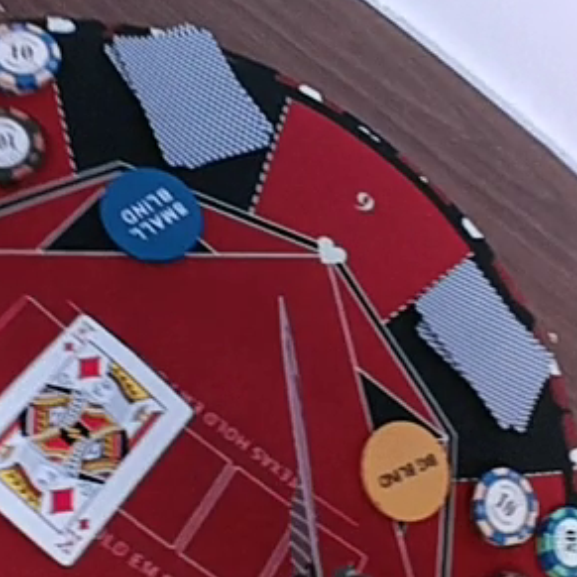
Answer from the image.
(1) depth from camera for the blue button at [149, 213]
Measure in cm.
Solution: 30.2 cm
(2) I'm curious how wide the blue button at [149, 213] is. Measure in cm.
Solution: 4.7 cm
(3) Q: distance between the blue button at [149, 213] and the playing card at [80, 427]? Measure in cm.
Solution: 10.4 cm
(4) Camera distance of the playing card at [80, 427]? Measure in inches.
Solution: 9.6 in
